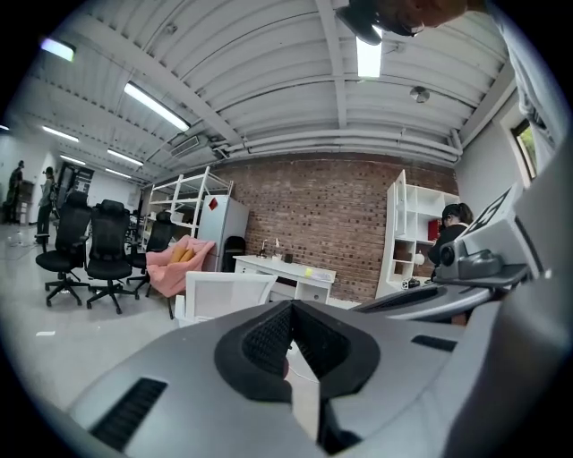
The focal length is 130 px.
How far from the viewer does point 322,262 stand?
5.913 ft

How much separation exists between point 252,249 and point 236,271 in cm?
64.4

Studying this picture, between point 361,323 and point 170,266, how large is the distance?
1639mm

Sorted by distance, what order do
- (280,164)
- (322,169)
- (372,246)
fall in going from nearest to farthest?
(372,246) → (322,169) → (280,164)

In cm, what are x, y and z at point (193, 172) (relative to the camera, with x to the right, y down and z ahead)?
(-270.7, -167.9, 321.0)

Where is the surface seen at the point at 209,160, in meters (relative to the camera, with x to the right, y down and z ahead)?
(-1.881, -1.682, 2.741)

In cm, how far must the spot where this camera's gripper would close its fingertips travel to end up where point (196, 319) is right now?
79.9

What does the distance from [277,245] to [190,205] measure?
208.2 centimetres

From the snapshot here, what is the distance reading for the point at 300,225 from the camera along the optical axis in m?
1.980

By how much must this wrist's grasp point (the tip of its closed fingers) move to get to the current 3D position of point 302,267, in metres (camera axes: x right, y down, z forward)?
(0.162, 0.414, 1.598)

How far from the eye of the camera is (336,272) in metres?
1.708

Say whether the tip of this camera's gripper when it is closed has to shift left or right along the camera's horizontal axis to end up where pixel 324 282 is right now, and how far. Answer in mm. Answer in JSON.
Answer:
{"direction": "right", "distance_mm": 324}

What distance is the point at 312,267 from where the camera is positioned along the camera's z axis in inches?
69.03

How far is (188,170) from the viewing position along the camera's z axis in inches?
123.94

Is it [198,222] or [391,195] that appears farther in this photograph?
[198,222]

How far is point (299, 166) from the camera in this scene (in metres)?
2.107

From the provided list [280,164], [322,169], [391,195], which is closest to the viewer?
[391,195]

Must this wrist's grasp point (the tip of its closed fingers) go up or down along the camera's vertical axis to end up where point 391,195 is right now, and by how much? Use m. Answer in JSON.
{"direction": "up", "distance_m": 0.489}

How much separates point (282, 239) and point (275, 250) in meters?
0.203

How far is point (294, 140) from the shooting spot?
73.85 inches

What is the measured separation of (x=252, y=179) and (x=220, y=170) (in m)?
1.087

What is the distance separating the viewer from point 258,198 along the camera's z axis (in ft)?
7.549

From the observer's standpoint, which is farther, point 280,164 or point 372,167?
point 280,164

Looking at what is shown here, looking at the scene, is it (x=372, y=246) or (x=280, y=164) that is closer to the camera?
(x=372, y=246)

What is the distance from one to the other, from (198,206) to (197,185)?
974 millimetres

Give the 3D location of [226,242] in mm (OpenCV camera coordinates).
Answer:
(-874, 166, 1777)

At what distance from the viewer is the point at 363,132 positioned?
138.6 centimetres
